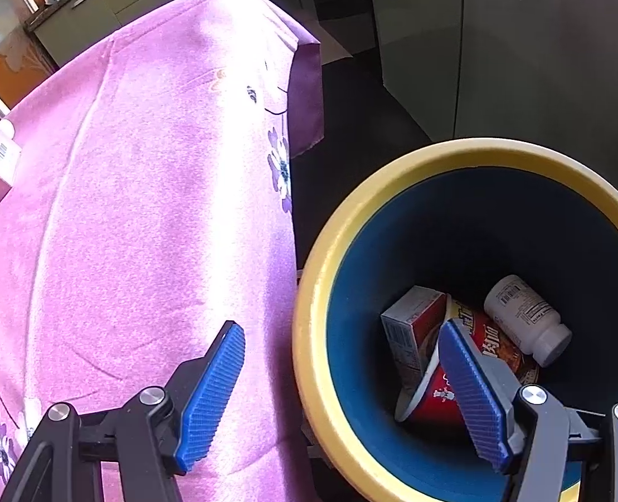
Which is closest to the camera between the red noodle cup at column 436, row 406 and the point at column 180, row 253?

The point at column 180, row 253

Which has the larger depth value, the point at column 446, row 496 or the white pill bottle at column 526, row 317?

The white pill bottle at column 526, row 317

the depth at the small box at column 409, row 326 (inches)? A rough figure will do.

Approx. 11 inches

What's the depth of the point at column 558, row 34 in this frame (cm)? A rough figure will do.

Approx. 30 centimeters

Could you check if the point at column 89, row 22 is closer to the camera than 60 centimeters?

No

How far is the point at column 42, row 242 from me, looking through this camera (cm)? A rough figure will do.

Approx. 20 centimeters

